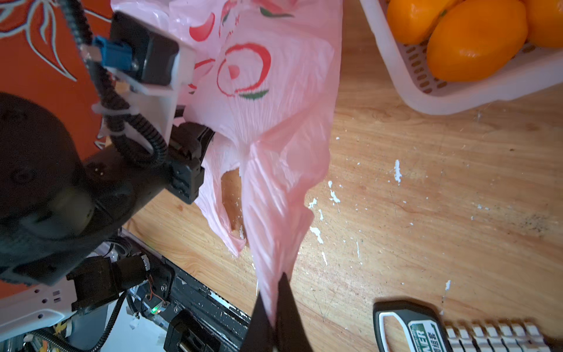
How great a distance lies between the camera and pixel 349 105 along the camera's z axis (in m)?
0.299

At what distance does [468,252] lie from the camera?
9.25 inches

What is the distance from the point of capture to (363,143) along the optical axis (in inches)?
11.40

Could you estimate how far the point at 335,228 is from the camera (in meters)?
0.301

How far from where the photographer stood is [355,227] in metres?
0.289

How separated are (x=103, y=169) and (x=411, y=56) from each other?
0.371 metres

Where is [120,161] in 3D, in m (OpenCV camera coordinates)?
(-0.137, -0.009, 0.173)

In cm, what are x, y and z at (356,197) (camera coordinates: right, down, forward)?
(12.0, 3.5, 29.0)

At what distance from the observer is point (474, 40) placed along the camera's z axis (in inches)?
7.55

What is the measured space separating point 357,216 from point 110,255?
1.951 feet

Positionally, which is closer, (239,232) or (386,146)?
(386,146)

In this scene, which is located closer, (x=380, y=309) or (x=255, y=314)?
(x=255, y=314)

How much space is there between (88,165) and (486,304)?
426 mm

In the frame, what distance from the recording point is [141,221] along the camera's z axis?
0.496m

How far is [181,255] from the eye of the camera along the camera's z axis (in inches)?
17.13

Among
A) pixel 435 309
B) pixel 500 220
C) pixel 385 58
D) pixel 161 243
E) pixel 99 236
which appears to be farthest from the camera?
pixel 161 243

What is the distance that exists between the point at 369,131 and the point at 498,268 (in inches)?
8.10

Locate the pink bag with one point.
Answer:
(274, 106)
